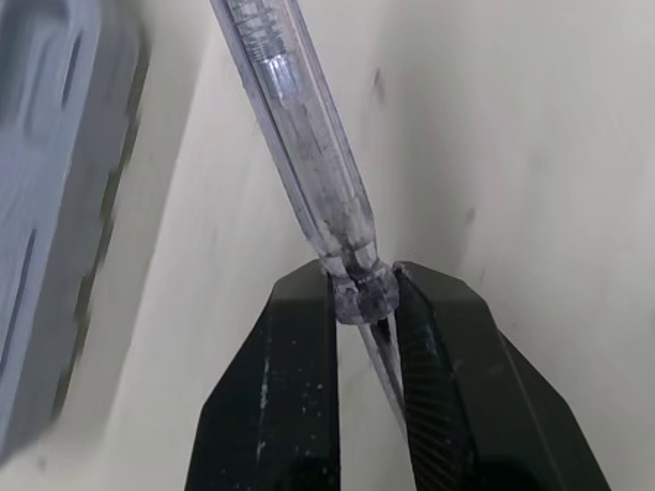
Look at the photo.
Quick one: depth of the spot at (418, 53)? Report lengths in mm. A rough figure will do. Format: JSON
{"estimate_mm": 119}
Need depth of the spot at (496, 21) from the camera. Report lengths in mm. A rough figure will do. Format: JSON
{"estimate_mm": 115}
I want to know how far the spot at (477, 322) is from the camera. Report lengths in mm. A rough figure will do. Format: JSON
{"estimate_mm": 76}
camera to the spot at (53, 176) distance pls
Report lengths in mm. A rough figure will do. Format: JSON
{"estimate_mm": 118}
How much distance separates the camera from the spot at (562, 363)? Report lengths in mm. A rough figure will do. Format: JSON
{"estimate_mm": 115}
